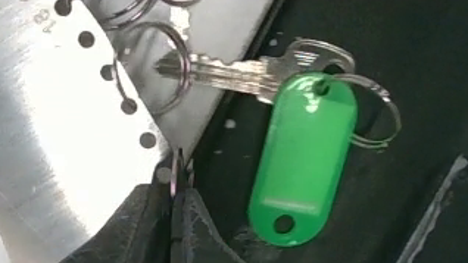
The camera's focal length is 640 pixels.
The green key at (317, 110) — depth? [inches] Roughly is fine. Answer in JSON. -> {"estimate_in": 7}
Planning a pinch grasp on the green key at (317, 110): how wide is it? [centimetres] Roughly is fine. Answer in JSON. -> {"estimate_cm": 2}
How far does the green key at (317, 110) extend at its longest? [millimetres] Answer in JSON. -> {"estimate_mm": 49}
